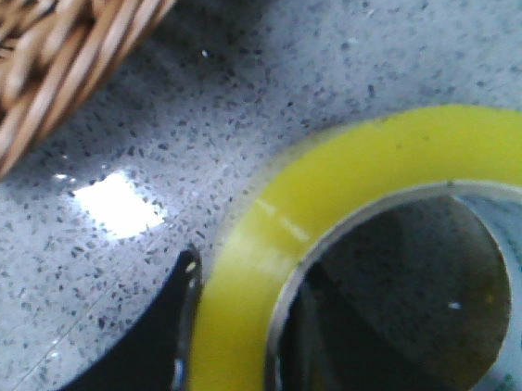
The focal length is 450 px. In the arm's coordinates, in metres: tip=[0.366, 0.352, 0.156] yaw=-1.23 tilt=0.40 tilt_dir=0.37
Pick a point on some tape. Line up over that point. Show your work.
Tape: at (446, 145)
Going straight down, the gripper lands at: (231, 282)
Offset right in the image ≈ 0.042 m
Offset up in the image ≈ 0.032 m
Image right, in the arm's axes = (cos(yaw), sin(yaw)) = (cos(-1.23), sin(-1.23)) = (0.334, -0.942)
Image up, in the arm's axes = (-sin(yaw), cos(yaw)) = (0.942, 0.334)
Move = offset right · image right + offset up · image up = 0.042 · (0.334, -0.942) + 0.032 · (0.942, 0.334) = (0.044, -0.029) m
Goal = tip + move = (0.366, 0.352) + (0.044, -0.029) = (0.410, 0.323) m
Distance to move = √(0.044² + (-0.029)²) = 0.053 m
Lined up before moving (within 0.02 m)? 0.053 ≥ 0.02, so no
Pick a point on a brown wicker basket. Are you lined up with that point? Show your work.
Brown wicker basket: at (75, 15)
Going straight down, the gripper lands at: (231, 282)
Offset right in the image ≈ -0.026 m
Offset up in the image ≈ 0.057 m
Image right, in the arm's axes = (cos(yaw), sin(yaw)) = (cos(-1.23), sin(-1.23)) = (0.334, -0.942)
Image up, in the arm's axes = (-sin(yaw), cos(yaw)) = (0.942, 0.334)
Move = offset right · image right + offset up · image up = -0.026 · (0.334, -0.942) + 0.057 · (0.942, 0.334) = (0.045, 0.044) m
Goal = tip + move = (0.366, 0.352) + (0.045, 0.044) = (0.411, 0.396) m
Distance to move = √(0.045² + 0.044²) = 0.063 m
Lined up (within 0.02 m)? 0.063 ≥ 0.02, so no
